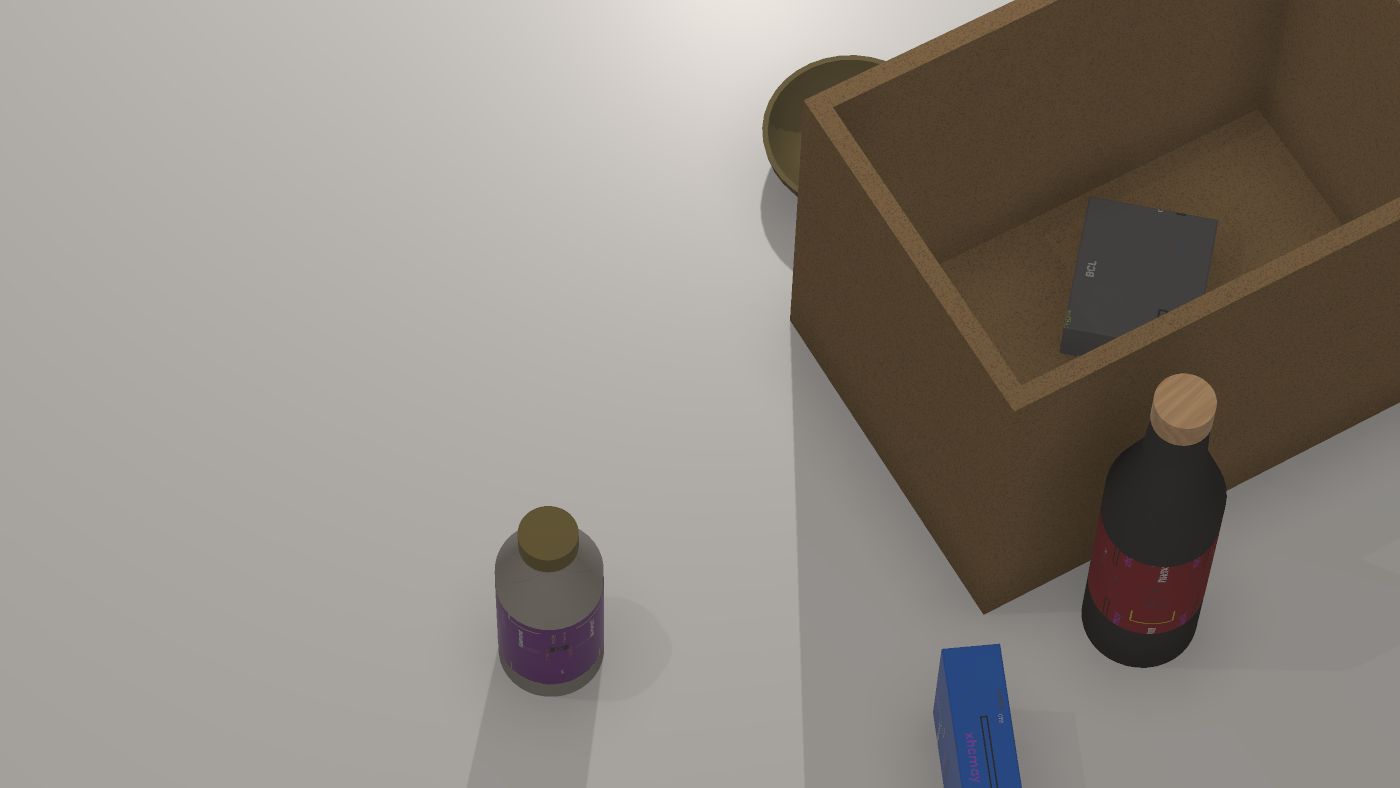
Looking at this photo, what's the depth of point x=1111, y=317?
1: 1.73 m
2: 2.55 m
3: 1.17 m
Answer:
2
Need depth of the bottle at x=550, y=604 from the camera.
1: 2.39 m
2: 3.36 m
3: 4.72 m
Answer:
1
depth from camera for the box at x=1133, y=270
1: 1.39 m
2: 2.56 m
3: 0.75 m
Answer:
2
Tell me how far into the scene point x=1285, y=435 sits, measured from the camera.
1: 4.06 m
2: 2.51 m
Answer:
2
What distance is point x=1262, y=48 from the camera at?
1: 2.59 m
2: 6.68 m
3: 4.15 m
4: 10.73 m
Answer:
1
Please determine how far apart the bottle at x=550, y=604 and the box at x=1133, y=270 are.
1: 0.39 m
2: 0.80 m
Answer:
1
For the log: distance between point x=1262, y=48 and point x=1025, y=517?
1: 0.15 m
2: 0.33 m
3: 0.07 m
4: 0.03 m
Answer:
2
